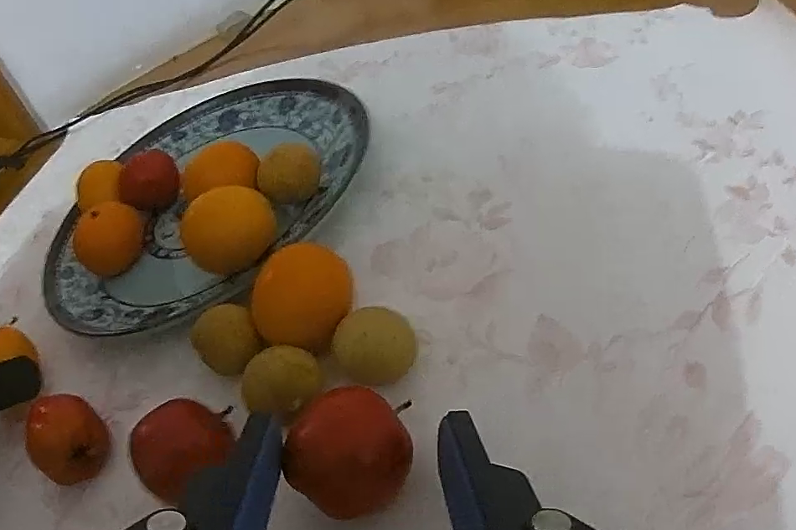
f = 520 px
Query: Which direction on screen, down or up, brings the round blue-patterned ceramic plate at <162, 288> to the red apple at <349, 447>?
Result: down
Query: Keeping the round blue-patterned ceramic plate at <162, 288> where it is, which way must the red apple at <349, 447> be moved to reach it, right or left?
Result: left
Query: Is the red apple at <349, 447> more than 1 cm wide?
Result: yes
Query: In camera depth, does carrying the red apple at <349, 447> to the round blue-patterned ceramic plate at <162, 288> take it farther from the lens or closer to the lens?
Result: farther
